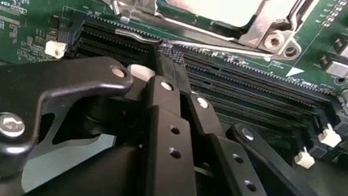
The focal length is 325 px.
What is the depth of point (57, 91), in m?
0.092
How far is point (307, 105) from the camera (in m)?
0.170
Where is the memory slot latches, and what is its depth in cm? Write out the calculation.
Pixel: (326, 132)
Endpoints: (322, 131), (338, 144)
Apparent span = √((338 − 322)² + (144 − 131)²) = 21 px
Physical span ≈ 1.0 cm
Distance from the camera = focal length × physical span / apparent span = 325 × 1.0 / 21 = 15.5 cm
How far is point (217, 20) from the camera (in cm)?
14.0
